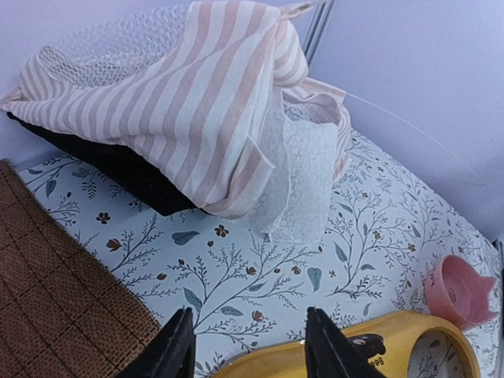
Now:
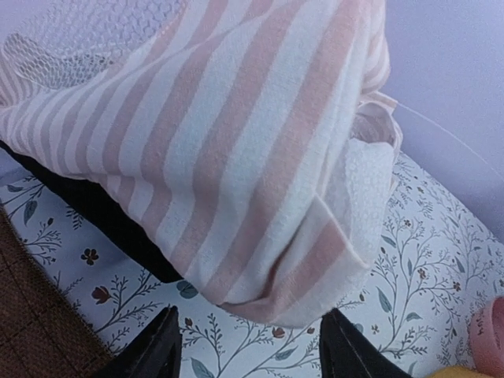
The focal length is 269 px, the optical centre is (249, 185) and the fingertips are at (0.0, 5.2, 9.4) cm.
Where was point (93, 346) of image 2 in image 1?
[109, 279]
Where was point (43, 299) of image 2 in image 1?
[68, 249]
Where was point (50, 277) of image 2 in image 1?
[72, 234]
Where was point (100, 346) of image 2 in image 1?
[114, 280]
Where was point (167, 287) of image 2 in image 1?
[164, 237]
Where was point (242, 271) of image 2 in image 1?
[214, 182]
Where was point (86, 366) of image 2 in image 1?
[104, 293]
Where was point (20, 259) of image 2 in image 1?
[47, 221]
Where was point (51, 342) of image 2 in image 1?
[76, 278]
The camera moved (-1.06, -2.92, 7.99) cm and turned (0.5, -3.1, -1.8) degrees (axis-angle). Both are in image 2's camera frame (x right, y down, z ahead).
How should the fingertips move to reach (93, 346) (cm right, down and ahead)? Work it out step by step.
Same point in image 1: (109, 279)
Lens distortion: too large to triangulate
Depth ≈ 15.0 cm
Right of the camera ≈ -11.5 cm
Down from the camera ≈ 11.8 cm
Offset = (right, down, depth) - fingertips = (-11.5, 11.8, 15.0) - (0.0, 5.2, 9.4) = (-11.5, 6.6, 5.6) cm
Would the fingertips close on that exact spot? no
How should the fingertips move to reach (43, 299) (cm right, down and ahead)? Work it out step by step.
Same point in image 1: (68, 249)
Lens distortion: too large to triangulate
Depth ≈ 15.8 cm
Right of the camera ≈ -16.5 cm
Down from the camera ≈ 9.1 cm
Offset = (right, down, depth) - fingertips = (-16.5, 9.1, 15.8) - (0.0, 5.2, 9.4) = (-16.5, 3.9, 6.4) cm
Would the fingertips close on that exact spot? no
